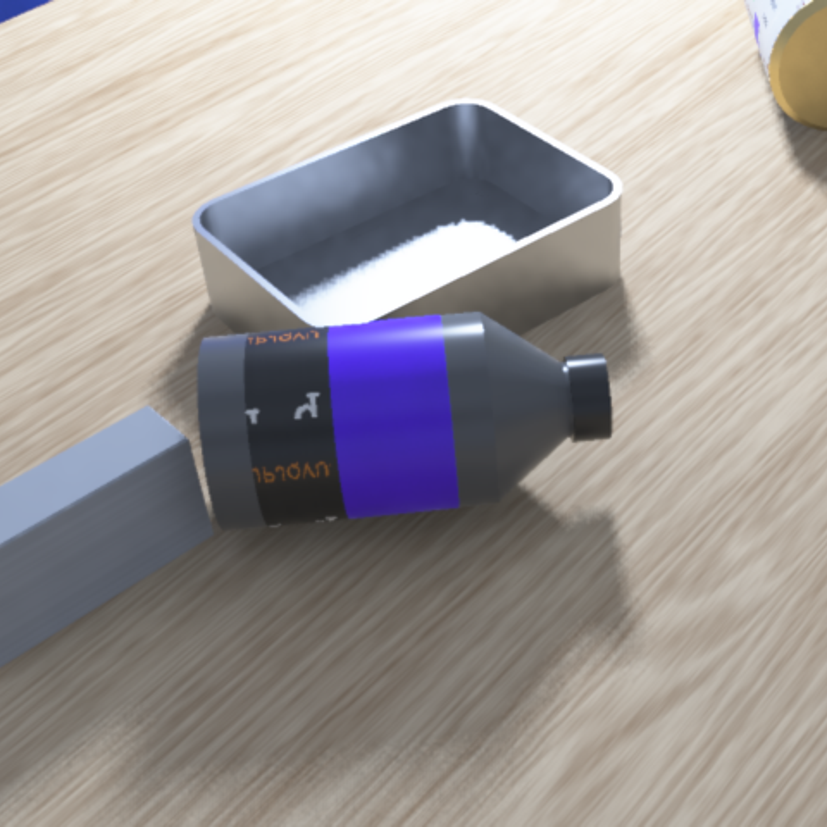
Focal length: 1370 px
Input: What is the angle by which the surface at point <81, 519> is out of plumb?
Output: 0°.
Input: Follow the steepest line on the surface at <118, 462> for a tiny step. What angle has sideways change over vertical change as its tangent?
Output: 90°.
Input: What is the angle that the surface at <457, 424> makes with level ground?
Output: 57°.
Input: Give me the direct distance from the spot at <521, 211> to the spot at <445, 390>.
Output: 20 centimeters.
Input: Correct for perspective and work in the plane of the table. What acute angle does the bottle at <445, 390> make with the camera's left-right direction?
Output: 3°.
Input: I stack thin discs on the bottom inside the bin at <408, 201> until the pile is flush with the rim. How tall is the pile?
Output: 4 centimeters.
